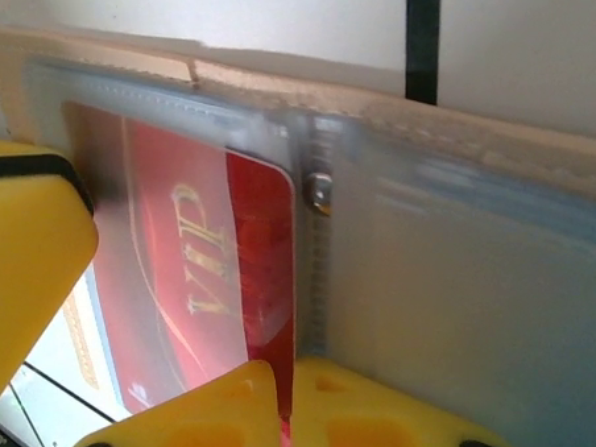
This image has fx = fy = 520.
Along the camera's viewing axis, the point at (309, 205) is 8 centimeters out.
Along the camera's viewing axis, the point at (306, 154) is 7 centimeters out.
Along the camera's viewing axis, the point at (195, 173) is 9 centimeters out.
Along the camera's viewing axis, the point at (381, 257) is 7 centimeters out.
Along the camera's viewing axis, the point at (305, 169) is 7 centimeters out.
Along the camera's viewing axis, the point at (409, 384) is 8 centimeters out.
